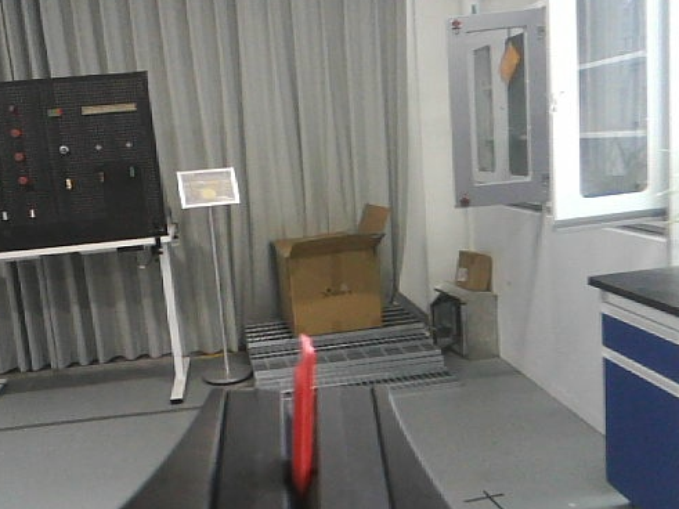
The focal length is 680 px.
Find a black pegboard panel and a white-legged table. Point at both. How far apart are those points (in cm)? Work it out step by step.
Black pegboard panel: at (44, 152), depth ≈ 312.6 cm
White-legged table: at (76, 248), depth ≈ 320.2 cm
Gap across the image ≈ 45.1 cm
Depth gap = 320.2 - 312.6 = 7.6 cm
Total distance = √(gap across the image² + depth gap²) = √(45.1² + 7.6²) = 45.7 cm
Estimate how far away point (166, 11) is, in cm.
370.7
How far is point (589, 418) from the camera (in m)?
2.776
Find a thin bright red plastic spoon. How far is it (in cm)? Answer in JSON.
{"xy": [307, 422], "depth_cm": 9.1}
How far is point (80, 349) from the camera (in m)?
3.916
